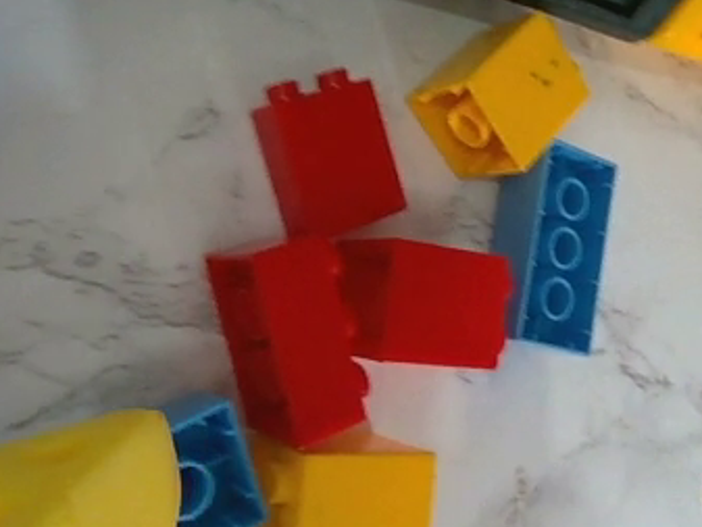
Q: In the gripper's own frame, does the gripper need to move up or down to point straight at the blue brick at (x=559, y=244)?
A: down
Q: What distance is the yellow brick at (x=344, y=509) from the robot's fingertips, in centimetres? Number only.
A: 11
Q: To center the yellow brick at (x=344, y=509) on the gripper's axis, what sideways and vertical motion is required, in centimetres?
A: left: 2, down: 9
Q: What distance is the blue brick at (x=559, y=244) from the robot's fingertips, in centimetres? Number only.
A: 17
